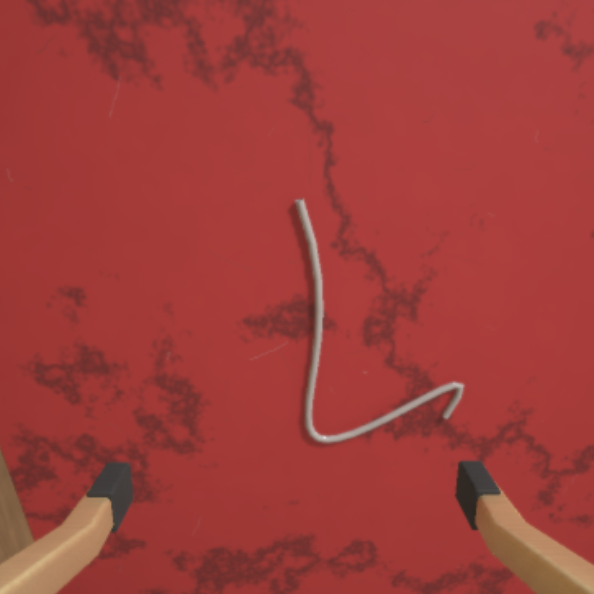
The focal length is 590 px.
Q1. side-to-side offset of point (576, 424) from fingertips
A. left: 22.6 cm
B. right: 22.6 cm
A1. B.

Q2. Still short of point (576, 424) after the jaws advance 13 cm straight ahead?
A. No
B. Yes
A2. B.

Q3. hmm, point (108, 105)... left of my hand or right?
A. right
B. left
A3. B.

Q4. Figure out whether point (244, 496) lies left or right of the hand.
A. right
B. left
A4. B.

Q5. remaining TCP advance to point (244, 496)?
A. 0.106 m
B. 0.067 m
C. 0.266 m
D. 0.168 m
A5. C.

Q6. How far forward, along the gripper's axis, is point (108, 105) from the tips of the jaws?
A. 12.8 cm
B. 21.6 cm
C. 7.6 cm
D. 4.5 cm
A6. B.

